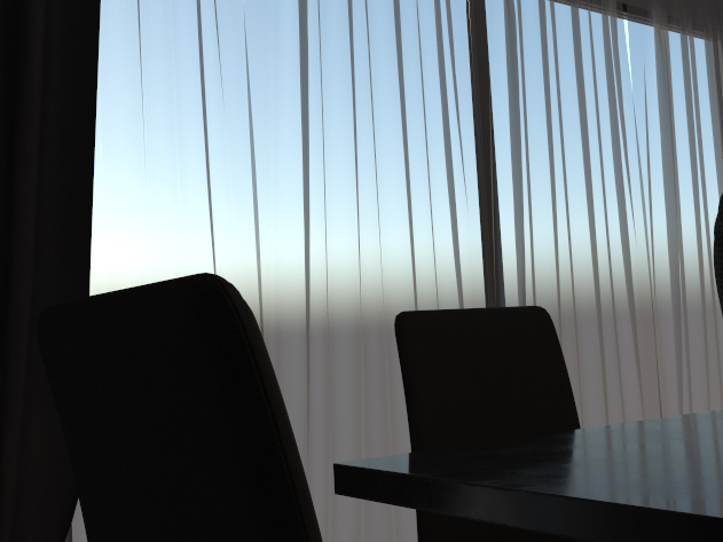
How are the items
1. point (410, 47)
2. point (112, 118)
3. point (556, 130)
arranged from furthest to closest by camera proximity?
point (556, 130), point (410, 47), point (112, 118)

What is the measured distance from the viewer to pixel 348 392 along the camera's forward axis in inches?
143

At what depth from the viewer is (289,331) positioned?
3.51m

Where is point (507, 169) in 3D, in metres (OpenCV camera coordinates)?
(0.62, -0.43, 4.23)

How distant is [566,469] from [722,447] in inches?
9.4

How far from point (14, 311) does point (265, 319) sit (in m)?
0.92

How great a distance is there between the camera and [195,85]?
10.9 ft

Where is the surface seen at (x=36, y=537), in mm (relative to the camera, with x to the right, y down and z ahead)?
(-884, 725, 2799)

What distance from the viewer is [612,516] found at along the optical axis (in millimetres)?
911

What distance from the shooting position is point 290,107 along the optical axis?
357 cm

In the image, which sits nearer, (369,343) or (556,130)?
(369,343)

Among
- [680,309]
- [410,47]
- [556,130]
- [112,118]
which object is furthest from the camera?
[680,309]

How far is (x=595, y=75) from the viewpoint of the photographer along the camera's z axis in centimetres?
464

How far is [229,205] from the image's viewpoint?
3381 mm

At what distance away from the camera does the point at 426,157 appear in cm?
395

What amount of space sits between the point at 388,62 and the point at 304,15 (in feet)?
1.41

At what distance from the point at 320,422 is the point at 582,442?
7.32 ft

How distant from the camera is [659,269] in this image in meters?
4.88

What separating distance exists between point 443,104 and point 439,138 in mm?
134

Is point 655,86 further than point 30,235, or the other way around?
point 655,86

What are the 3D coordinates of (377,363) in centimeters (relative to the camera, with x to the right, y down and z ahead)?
(6, 34, 372)

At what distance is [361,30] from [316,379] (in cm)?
133

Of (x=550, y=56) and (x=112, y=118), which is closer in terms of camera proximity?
(x=112, y=118)
